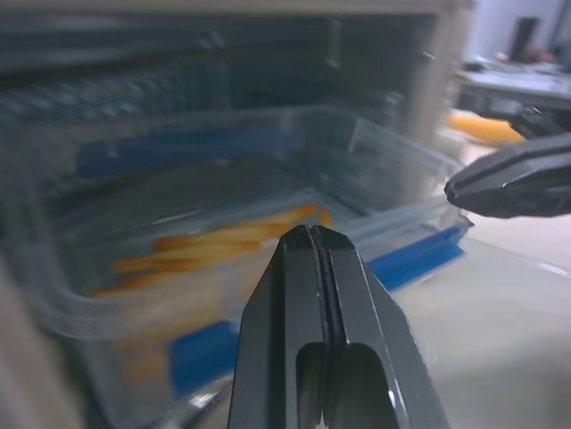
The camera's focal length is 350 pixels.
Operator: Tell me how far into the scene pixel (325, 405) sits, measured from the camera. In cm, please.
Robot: 6.2cm.
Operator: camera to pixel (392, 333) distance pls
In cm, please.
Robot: 6.1cm.
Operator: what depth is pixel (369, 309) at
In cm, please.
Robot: 6.3cm.
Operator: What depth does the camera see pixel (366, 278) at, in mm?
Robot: 69mm.
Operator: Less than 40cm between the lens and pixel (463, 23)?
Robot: Yes.
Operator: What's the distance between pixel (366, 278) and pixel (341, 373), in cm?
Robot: 1.8cm.
